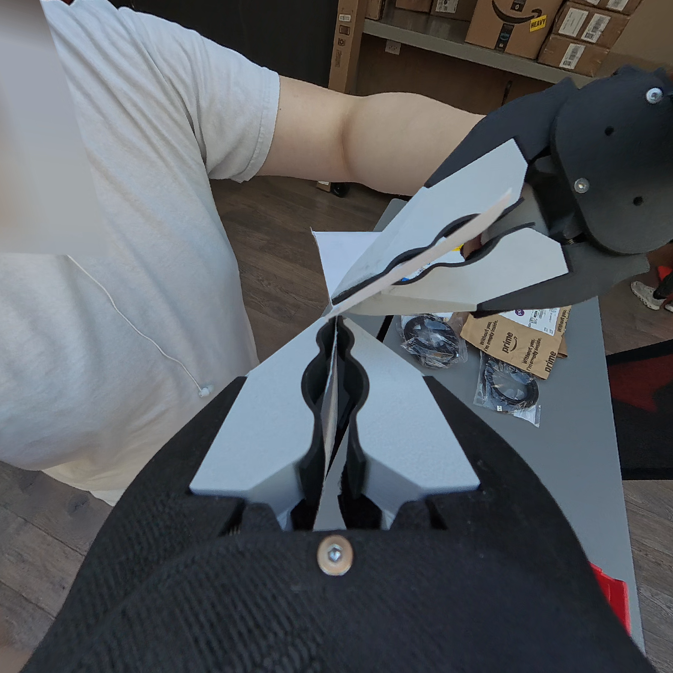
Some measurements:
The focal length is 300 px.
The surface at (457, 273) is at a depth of 0.4ft.
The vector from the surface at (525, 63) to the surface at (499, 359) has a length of 7.4ft.
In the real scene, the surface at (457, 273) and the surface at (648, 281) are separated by 11.5ft, point to point.
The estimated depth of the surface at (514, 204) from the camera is 0.5ft.
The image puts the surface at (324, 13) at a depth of 7.2ft.
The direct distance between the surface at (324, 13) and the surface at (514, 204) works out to 9.9ft.
